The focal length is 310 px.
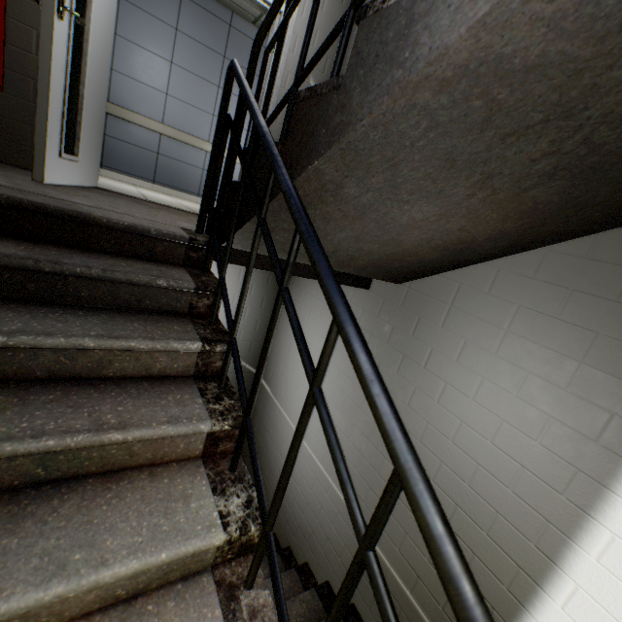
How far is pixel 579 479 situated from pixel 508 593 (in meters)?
0.80

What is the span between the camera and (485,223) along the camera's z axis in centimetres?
147

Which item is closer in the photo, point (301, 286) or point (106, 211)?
point (106, 211)

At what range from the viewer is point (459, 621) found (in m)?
0.45

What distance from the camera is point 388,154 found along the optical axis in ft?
3.22

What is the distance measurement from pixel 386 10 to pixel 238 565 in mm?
1716

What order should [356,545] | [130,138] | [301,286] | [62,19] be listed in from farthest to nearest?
[130,138]
[301,286]
[356,545]
[62,19]

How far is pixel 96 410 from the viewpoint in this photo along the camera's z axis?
104cm

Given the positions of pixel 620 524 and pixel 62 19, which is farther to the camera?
pixel 62 19

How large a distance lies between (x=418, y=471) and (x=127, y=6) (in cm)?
719

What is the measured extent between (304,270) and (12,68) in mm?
2678

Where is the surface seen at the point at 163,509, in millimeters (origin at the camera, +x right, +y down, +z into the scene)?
(-460, 621, 972)

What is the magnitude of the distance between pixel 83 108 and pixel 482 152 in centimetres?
267

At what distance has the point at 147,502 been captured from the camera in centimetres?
98

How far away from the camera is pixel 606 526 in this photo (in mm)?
1453

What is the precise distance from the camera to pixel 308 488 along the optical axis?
3.32 m

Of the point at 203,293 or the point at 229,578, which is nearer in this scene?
the point at 229,578

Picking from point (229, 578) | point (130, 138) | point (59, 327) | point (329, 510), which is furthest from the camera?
point (130, 138)

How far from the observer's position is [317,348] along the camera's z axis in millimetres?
3434

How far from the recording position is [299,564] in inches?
131

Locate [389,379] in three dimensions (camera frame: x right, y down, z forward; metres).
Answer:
(0.65, 0.57, 2.58)

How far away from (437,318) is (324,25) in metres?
3.35

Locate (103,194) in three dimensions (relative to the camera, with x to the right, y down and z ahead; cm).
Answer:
(-162, -91, 243)
